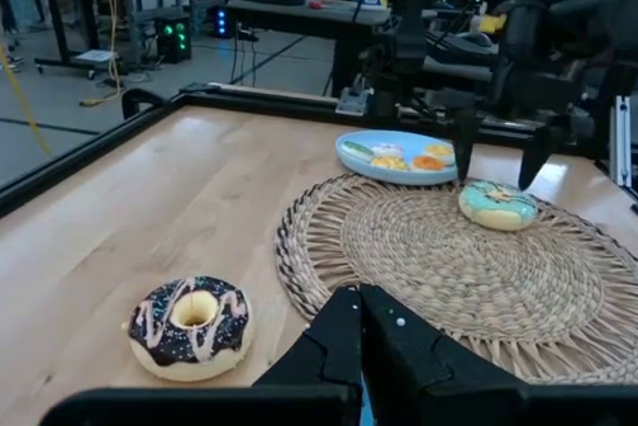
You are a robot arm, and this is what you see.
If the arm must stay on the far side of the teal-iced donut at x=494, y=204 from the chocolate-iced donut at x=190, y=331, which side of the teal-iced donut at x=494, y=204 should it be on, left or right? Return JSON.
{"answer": "right"}
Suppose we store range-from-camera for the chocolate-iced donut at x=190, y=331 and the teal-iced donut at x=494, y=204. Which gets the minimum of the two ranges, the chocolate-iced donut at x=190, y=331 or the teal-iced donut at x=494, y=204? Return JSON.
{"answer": "the chocolate-iced donut"}
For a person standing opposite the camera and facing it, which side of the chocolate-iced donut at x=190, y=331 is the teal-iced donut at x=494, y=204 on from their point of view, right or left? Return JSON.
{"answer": "left"}
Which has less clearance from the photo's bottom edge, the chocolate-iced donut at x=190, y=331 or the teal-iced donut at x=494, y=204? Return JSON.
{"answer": "the chocolate-iced donut"}
